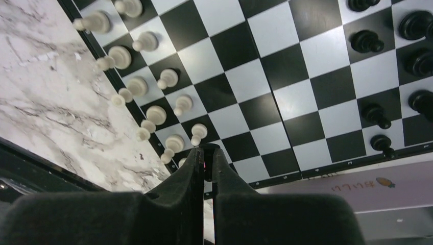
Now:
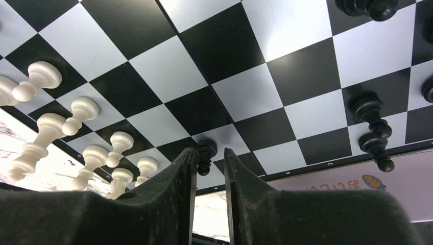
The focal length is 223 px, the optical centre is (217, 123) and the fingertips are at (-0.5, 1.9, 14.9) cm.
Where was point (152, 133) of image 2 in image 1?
[223, 127]
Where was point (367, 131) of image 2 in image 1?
[377, 133]
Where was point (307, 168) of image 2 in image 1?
[332, 166]
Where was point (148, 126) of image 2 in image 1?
[222, 120]
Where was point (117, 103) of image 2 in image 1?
[206, 101]
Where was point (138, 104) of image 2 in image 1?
[220, 102]
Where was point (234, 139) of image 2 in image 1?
[280, 135]
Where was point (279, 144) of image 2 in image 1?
[312, 141]
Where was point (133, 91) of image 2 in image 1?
[220, 93]
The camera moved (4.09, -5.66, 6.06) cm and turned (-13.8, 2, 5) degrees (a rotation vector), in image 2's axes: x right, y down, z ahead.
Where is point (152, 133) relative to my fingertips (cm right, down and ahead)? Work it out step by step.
Same point in image 1: (223, 127)
Lens distortion: small
Corrected for the turn = (223, 127) rotated by (13.8, -2, -5) degrees = (213, 72)
Disparity in x = 213 - 152 = 61 px
Pixels from centre = 213 - 217 = -4 px
Depth = (focal length * move right - pixels from centre * move ahead) / disparity = (223 * 4.09 - (-4) * 6.06) / 61 = (912.07 - (-24.24)) / 61 = 936.31 / 61 = 15.3 cm
Right of the camera = (x - centre x) * depth / focal length = (152 - 217) * 15.3 / 223 = -4.5 cm
Down from the camera = (y - centre y) * depth / focal length = (133 - 123) * 15.3 / 223 = 0.7 cm
Offset = (right, down, depth) - fingertips = (-4.5, 0.7, 15.3) - (-0.5, 1.9, 14.9) = (-4.0, -1.2, 0.4) cm
Between the fingers? maybe
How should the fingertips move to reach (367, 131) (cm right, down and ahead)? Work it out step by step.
Same point in image 1: (377, 133)
Lens distortion: small
Corrected for the turn = (377, 133) rotated by (13.8, -2, -5) degrees = (367, 65)
Disparity in y = 65 - 131 = -66 px
Pixels from centre = 65 - 123 = -58 px
Depth = (focal length * move down - pixels from centre * move ahead) / disparity = (223 * (-5.66) - (-58) * 6.06) / (-66) = (-1262.18 - (-351.48)) / (-66) = -910.7 / (-66) = 13.8 cm
Right of the camera = (x - centre x) * depth / focal length = (367 - 217) * 13.8 / 223 = 9.3 cm
Down from the camera = (y - centre y) * depth / focal length = (131 - 123) * 13.8 / 223 = 0.5 cm
Offset = (right, down, depth) - fingertips = (9.3, 0.5, 13.8) - (-0.5, 1.9, 14.9) = (9.8, -1.4, -1.1) cm
Between the fingers? no
